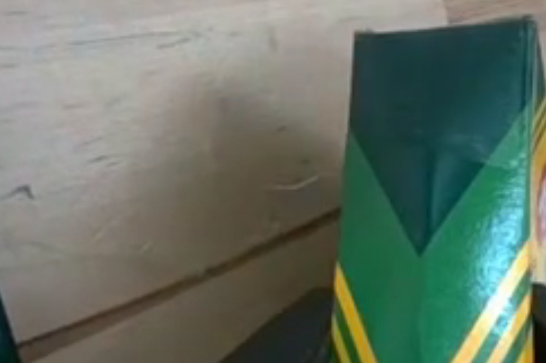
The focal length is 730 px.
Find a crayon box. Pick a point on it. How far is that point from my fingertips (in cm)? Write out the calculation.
Where the fingertips would meet: pixel (428, 312), depth ~ 11.0 cm
Crayon box: pixel (436, 280), depth ~ 8.9 cm
Forward = object depth - fingertip depth = 8.9 - 11.0 = -2.1 cm
Right of the fingertips ~ -0.1 cm
Down from the fingertips ~ -0.7 cm
Straight-line distance = sqrt(forward**2 + right**2 + down**2) = sqrt((-2.1)**2 + (-0.1)**2 + (-0.7)**2) = 2.2 cm
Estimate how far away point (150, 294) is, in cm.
11.3
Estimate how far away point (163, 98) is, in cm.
11.7
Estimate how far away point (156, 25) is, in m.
0.116
